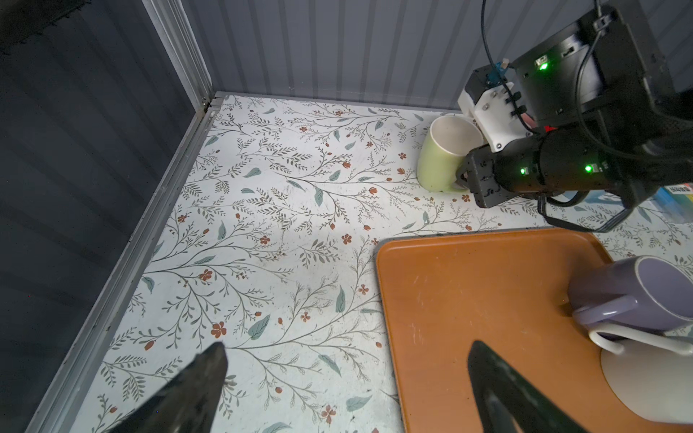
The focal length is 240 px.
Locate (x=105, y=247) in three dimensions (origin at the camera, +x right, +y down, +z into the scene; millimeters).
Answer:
(-369, 44, 371)

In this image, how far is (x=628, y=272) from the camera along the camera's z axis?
0.973 feet

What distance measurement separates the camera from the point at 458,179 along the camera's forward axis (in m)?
0.383

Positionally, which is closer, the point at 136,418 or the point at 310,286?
the point at 136,418

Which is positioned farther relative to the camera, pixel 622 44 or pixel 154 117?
pixel 154 117

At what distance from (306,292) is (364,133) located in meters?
0.332

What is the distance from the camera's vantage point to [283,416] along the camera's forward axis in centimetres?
27.1

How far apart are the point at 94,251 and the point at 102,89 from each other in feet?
0.726

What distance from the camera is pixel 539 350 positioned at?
319 mm

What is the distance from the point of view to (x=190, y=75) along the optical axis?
21.04 inches

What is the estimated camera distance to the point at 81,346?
1.042 feet

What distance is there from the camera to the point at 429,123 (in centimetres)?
54.8

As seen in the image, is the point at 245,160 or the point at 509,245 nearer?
the point at 509,245

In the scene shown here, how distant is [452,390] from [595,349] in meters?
0.211

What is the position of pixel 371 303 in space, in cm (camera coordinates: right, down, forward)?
(3.4, 11.3, 34.0)

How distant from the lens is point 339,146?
1.617 feet

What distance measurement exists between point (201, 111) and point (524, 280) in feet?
2.350

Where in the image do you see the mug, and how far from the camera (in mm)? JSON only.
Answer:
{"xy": [444, 155], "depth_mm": 365}
